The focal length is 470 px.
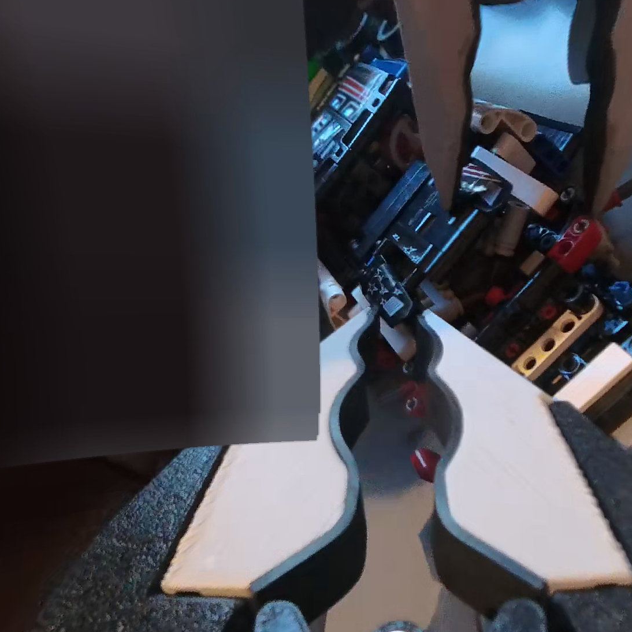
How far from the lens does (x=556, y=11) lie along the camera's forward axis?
25.0cm

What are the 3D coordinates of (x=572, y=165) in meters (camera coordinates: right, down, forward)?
(0.092, -0.053, 0.156)

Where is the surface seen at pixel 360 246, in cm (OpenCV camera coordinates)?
(2.0, -2.6, 19.0)

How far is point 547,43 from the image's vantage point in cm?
24.1

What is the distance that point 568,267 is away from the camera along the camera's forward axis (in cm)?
13.2

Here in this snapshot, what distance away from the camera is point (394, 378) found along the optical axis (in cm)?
18.1

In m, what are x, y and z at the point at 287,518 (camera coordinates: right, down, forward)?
(-0.004, 0.032, 0.071)

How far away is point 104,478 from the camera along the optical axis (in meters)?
0.302

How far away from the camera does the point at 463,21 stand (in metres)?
0.125

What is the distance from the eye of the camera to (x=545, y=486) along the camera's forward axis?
2.73 inches

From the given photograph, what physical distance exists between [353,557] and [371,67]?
0.703ft

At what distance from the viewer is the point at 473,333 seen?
14.6 cm

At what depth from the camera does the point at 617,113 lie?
11.8 centimetres
